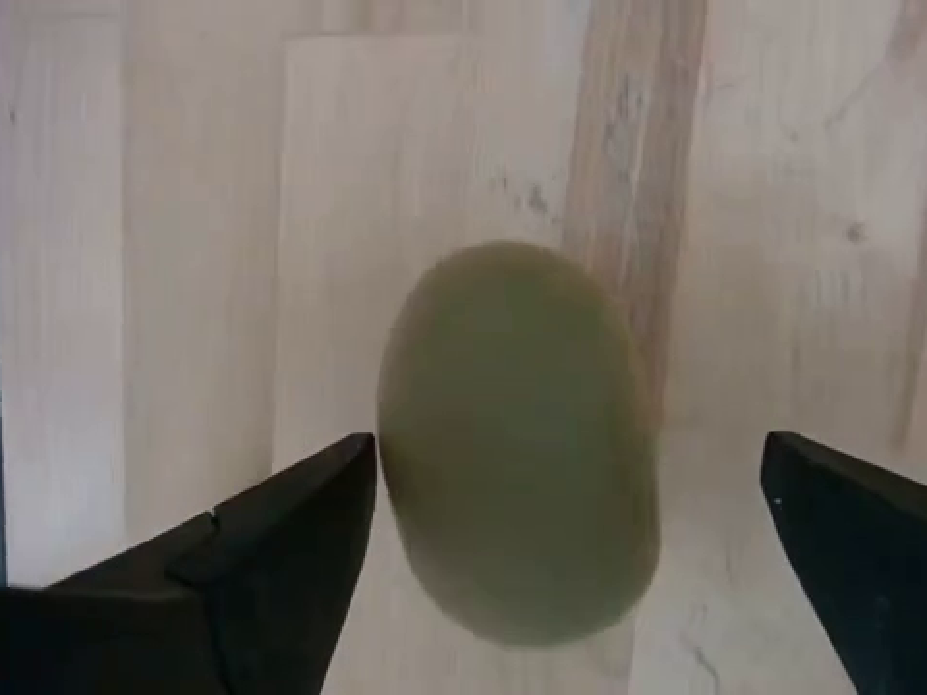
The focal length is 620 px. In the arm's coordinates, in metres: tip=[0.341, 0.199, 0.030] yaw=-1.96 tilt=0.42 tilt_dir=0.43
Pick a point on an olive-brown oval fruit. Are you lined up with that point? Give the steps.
Olive-brown oval fruit: at (514, 441)
Going straight down, the gripper lands at: (566, 456)
Gap right in the picture ≈ -0.005 m
Gap up in the picture ≈ 0.004 m
Picture right, in the arm's axes = (cos(yaw), sin(yaw)) = (cos(-1.96), sin(-1.96)) = (-0.379, -0.925)
Picture up, in the arm's axes = (-sin(yaw), cos(yaw)) = (0.925, -0.379)
Move = gap right * picture right + gap up * picture up = -0.005 * (-0.379, -0.925) + 0.004 * (0.925, -0.379) = (0.006, 0.003) m
New position = tip + move = (0.341, 0.199) + (0.006, 0.003) = (0.347, 0.202) m
Distance to move = sqrt(0.006^2 + 0.003^2) = 0.007 m
Lined up (within 0.02 m)? 0.007 < 0.02, so yes
